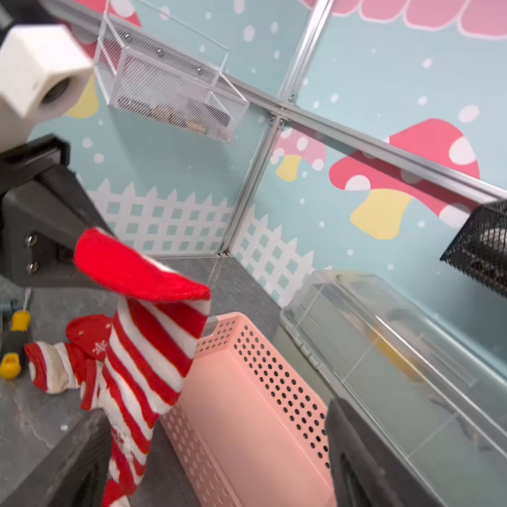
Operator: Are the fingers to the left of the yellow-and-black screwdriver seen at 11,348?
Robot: no
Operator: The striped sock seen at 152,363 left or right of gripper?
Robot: left
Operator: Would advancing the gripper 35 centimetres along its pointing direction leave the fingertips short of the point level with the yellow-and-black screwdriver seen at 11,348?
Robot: no
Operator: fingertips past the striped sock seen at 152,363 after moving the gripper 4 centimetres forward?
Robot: no
